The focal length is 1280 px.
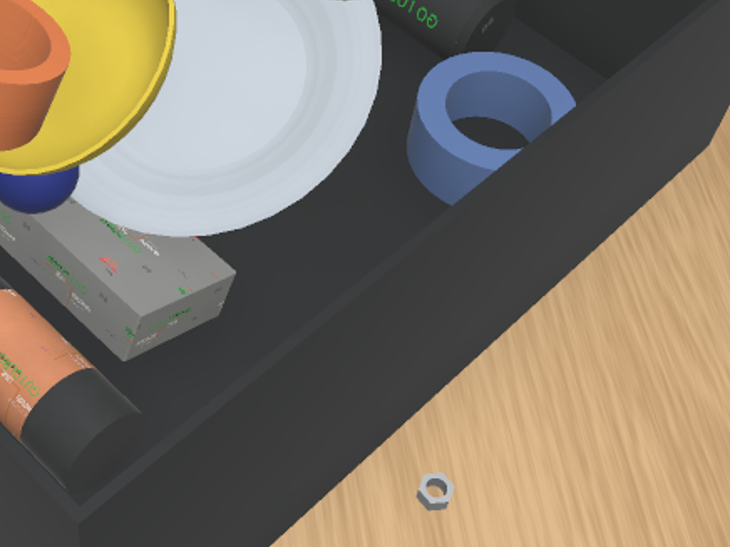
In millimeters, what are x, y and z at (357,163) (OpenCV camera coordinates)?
(-6, -80, 918)

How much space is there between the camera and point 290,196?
2.563 feet

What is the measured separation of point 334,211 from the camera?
888 millimetres

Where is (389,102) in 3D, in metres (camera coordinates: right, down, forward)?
(0.018, -0.128, 0.958)

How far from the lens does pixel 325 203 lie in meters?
0.892

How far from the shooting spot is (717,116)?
3.065ft

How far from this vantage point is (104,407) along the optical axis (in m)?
0.707

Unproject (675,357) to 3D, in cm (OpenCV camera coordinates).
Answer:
(20.5, 5.5, 85.7)

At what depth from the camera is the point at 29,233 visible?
0.776m

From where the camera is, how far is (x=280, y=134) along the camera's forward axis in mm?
810

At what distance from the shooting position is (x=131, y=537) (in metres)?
0.553

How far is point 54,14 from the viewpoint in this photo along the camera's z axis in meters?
0.757
